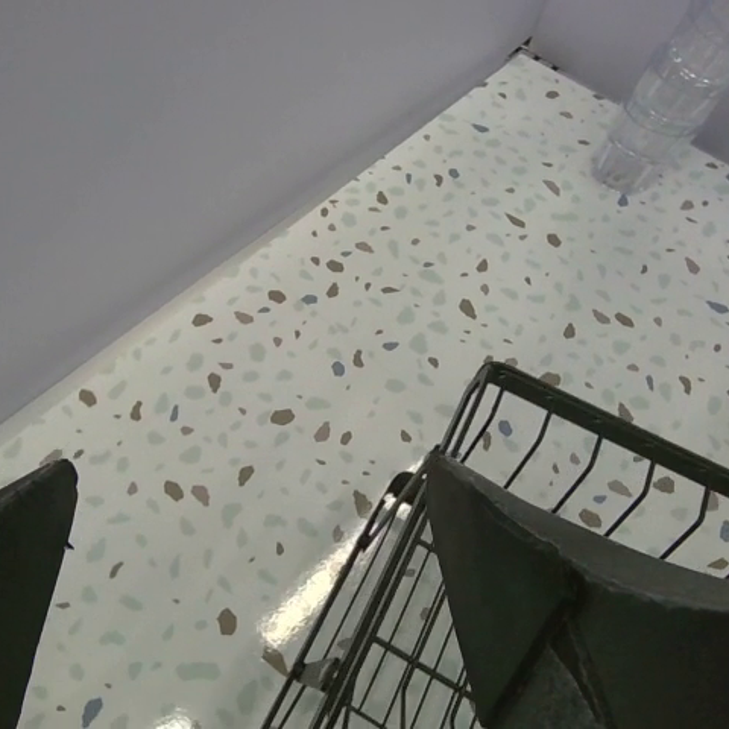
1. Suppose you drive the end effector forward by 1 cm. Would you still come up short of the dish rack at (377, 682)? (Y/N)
Y
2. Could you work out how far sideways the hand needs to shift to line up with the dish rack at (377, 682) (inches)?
3.0 in to the right
